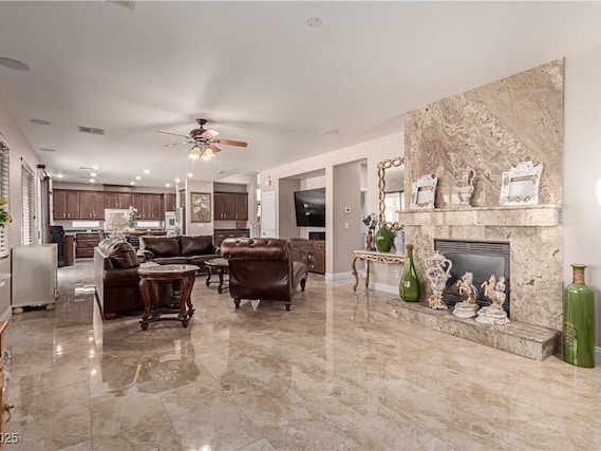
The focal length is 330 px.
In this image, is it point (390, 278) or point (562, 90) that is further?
point (390, 278)

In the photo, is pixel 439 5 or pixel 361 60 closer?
pixel 439 5

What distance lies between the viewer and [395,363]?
2.78 metres

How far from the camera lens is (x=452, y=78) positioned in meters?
3.46

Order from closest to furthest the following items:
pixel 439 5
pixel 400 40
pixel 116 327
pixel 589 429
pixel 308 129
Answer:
pixel 589 429 < pixel 439 5 < pixel 400 40 < pixel 116 327 < pixel 308 129

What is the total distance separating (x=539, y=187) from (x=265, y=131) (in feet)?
12.0

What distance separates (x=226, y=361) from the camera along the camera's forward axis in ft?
9.25

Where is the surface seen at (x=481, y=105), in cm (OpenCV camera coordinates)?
(198, -132, 370)

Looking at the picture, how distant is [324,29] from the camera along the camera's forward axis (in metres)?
2.55

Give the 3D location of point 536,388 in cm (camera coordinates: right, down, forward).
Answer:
(166, 115, 239)

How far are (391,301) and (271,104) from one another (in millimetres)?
2877

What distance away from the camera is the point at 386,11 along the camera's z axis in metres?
2.34

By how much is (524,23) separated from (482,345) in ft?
9.02

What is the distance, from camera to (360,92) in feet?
12.3

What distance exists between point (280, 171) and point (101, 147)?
3.96 meters

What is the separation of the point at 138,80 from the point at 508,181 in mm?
3920

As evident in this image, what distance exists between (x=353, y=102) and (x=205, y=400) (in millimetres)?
3477

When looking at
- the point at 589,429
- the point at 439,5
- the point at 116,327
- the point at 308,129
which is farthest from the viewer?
the point at 308,129

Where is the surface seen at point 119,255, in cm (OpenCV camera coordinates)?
(-226, 37, 416)

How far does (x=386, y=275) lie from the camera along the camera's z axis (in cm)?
572

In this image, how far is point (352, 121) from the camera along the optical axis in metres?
4.79

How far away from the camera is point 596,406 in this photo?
216cm

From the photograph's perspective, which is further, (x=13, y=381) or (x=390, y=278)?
(x=390, y=278)
